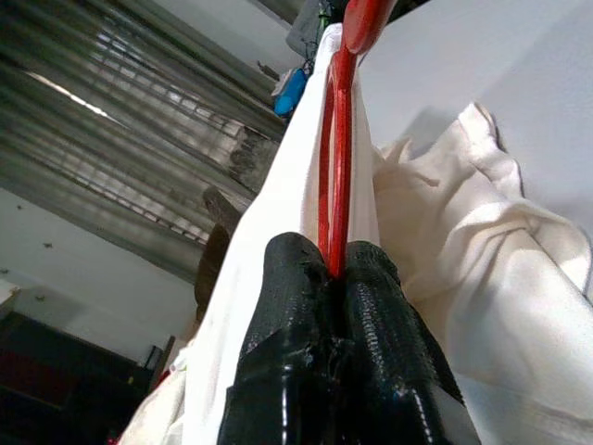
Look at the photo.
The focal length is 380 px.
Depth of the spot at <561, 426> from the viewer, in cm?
12.2 centimeters from the camera.
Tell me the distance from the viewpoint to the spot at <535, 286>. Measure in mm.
That's 151 millimeters.
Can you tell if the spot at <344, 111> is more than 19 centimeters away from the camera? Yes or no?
no
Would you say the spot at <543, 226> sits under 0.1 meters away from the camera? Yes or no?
no
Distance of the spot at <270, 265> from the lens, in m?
Roughly 0.079 meters from the viewpoint.
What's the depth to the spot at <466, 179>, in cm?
It's roughly 21.3 centimeters from the lens.
